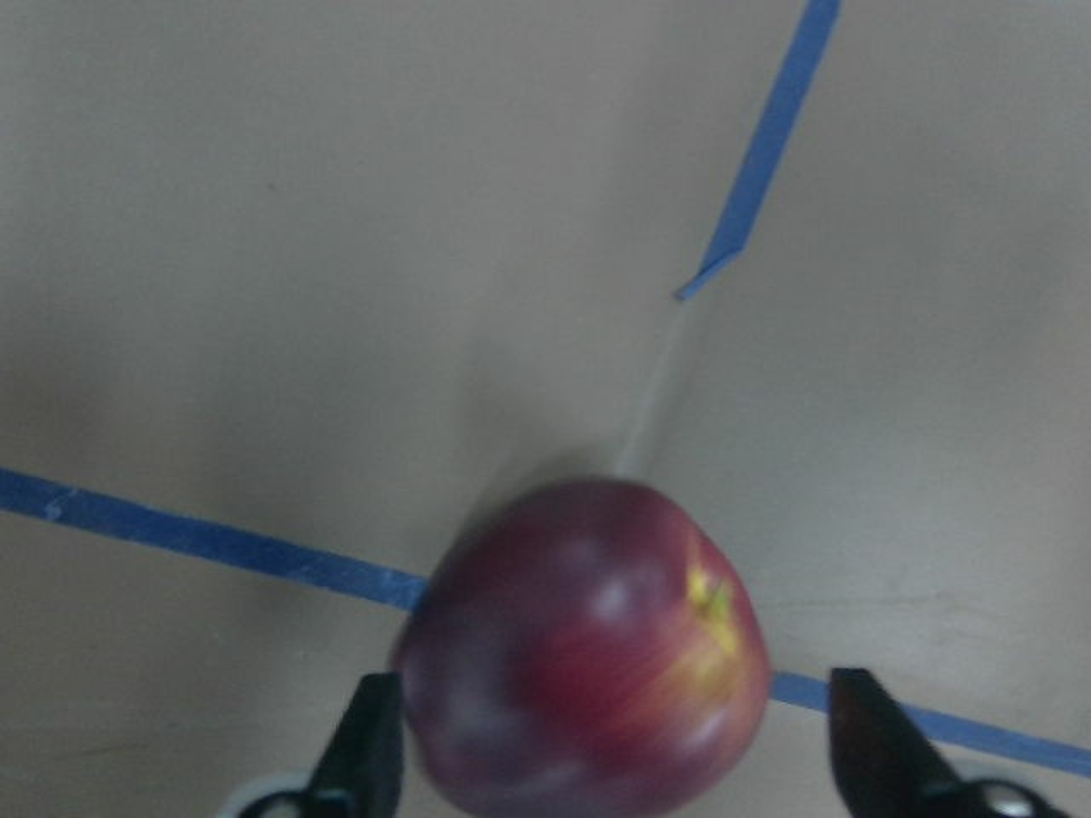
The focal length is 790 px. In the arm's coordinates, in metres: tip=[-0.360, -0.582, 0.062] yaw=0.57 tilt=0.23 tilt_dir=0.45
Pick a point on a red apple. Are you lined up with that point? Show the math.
Red apple: at (582, 656)
Spot straight below the gripper: (569, 627)
Offset right in the picture ≈ 0.002 m
Offset up in the picture ≈ -0.007 m
Picture right, in the arm's axes = (cos(yaw), sin(yaw)) = (cos(0.57), sin(0.57)) = (0.842, 0.540)
Picture up, in the arm's axes = (-sin(yaw), cos(yaw)) = (-0.540, 0.842)
Move = offset right × picture right + offset up × picture up = 0.002 × (0.842, 0.540) + (-0.007) × (-0.540, 0.842) = (0.005, -0.005) m
Goal = tip + move = (-0.360, -0.582) + (0.005, -0.005) = (-0.355, -0.587) m
Length of the move = √(0.005² + (-0.005)²) = 0.007 m
Lined up (within 0.02 m)? 0.007 < 0.02, so yes
